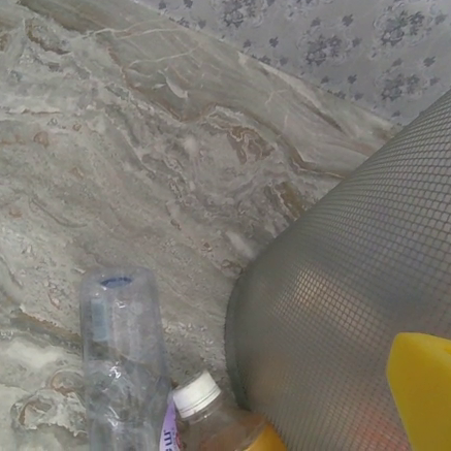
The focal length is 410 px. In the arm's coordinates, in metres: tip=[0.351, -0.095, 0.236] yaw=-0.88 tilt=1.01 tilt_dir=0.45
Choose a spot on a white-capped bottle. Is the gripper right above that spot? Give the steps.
White-capped bottle: at (208, 414)
Going straight down, the gripper lands at: (72, 406)
Offset right in the picture ≈ 0.081 m
Offset up in the picture ≈ -0.004 m
Picture right, in the arm's axes = (cos(yaw), sin(yaw)) = (cos(-0.88), sin(-0.88)) = (0.637, -0.771)
Picture up, in the arm's axes = (-sin(yaw), cos(yaw)) = (0.771, 0.637)
Move = offset right · picture right + offset up · picture up = 0.081 · (0.637, -0.771) + (-0.004) · (0.771, 0.637) = (0.049, -0.065) m
Target = tip + move = (0.351, -0.095) + (0.049, -0.065) = (0.400, -0.160) m
Distance to move = √(0.049² + (-0.065)²) = 0.081 m
Lined up (within 0.02 m)? 0.081 ≥ 0.02, so no
